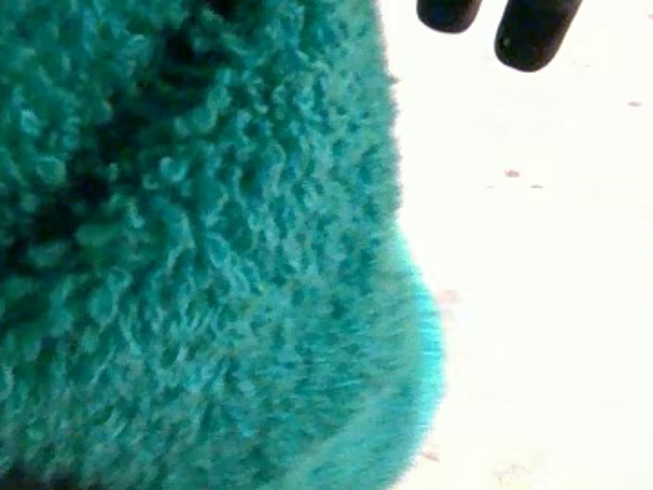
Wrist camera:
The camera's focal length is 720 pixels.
Estimate depth: the spot at pixel (x=586, y=461). Give it in m.
0.538
What's the depth to the spot at pixel (x=503, y=107), in m?
0.563
What distance separates the spot at pixel (x=561, y=188) from the spot at pixel (x=586, y=461), in m?
0.198
How much distance lies between the spot at pixel (x=643, y=396) and the spot at pixel (x=503, y=107), point to point, in m?
0.233
How much distance separates the camera from the spot at pixel (x=643, y=396), in m?
0.547
Say how far the spot at pixel (x=628, y=216) is from the spot at pixel (x=614, y=239). Give it in m.
0.021
Looking at this photo, what's the depth of the spot at pixel (x=628, y=216), in m?
0.561
